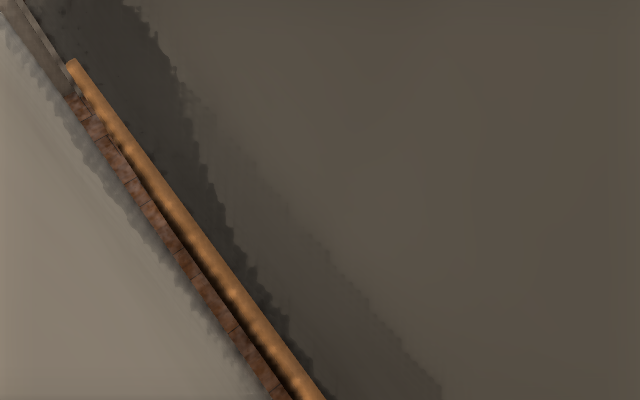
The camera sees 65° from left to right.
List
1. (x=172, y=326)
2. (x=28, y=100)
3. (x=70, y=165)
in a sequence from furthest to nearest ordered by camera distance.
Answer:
(x=28, y=100) → (x=70, y=165) → (x=172, y=326)

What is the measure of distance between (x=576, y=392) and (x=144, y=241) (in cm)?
42.4

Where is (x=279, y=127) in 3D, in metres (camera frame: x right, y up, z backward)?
(-0.014, 0.025, -0.172)

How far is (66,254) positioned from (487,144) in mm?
88

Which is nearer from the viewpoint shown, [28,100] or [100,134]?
[28,100]

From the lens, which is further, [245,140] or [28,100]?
[28,100]

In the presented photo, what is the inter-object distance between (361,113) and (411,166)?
0.017 metres

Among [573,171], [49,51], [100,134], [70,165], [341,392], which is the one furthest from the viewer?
[100,134]

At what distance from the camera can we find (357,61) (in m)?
0.104

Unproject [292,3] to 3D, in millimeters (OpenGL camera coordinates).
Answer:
(-6, 44, -113)

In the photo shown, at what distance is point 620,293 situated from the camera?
3.10 inches

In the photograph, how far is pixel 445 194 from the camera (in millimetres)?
106

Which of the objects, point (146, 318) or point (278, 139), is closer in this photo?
point (146, 318)

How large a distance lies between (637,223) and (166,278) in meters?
0.384

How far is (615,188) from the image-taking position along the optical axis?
6.8 centimetres

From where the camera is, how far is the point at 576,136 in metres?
0.068

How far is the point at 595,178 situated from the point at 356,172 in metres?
0.075

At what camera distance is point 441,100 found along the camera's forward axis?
8.8 centimetres

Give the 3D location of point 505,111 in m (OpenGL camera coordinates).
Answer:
(0.028, 0.013, -0.076)

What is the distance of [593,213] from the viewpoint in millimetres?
74

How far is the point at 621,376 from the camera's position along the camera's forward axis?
91 mm

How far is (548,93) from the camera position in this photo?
0.068m
